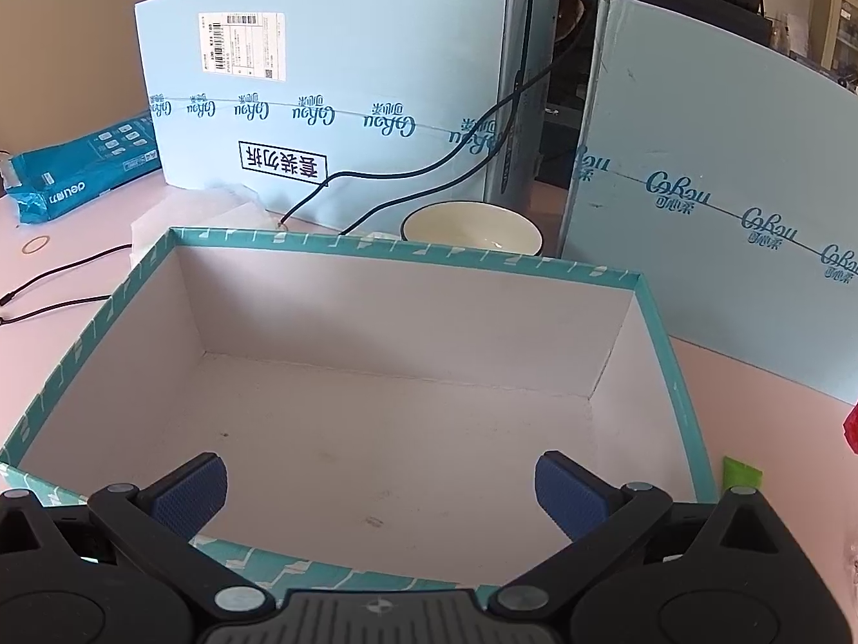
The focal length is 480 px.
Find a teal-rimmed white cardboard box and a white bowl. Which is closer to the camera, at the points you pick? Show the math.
Teal-rimmed white cardboard box: pixel (380, 394), depth ≈ 33.0 cm
White bowl: pixel (484, 225), depth ≈ 37.9 cm
Compare the depths: 33.0 < 37.9
Answer: teal-rimmed white cardboard box
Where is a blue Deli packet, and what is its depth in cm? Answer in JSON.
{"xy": [47, 182], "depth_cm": 53.9}
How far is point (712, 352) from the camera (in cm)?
36.3
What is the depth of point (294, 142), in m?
0.447
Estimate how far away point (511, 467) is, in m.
0.288
